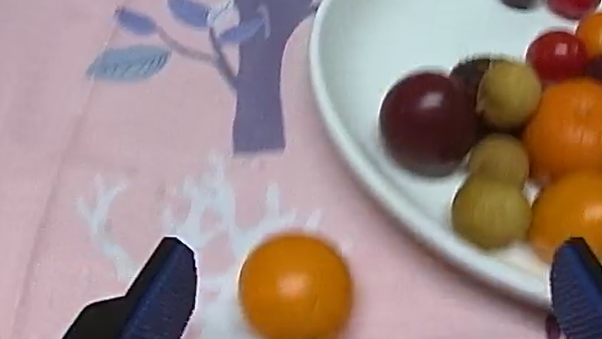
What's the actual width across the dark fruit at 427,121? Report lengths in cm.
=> 3.5
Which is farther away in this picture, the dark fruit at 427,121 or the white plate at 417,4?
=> white plate
